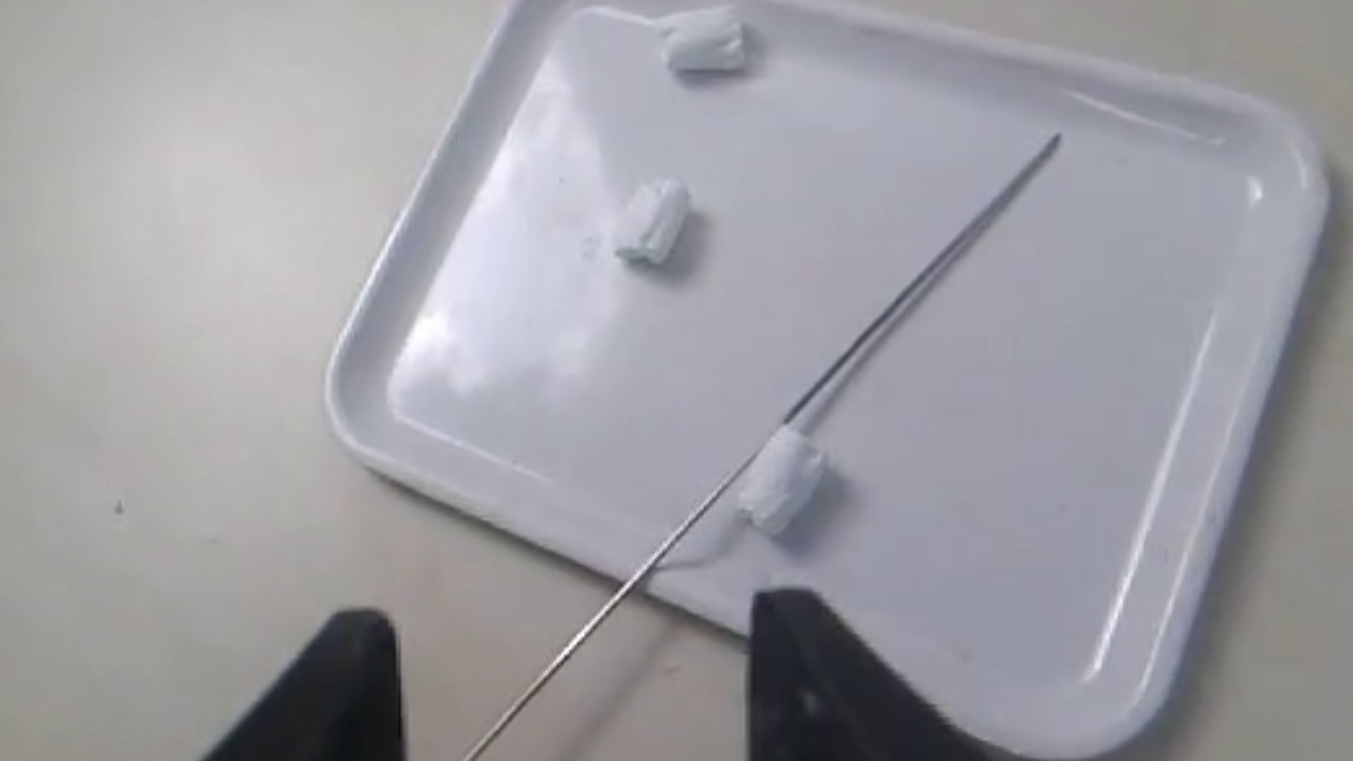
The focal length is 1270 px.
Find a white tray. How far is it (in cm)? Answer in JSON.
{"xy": [1038, 446], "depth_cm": 36.3}
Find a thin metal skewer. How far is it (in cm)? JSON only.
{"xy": [981, 223], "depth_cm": 39.0}
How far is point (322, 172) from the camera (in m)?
0.464
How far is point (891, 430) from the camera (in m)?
0.376
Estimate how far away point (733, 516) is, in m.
0.379
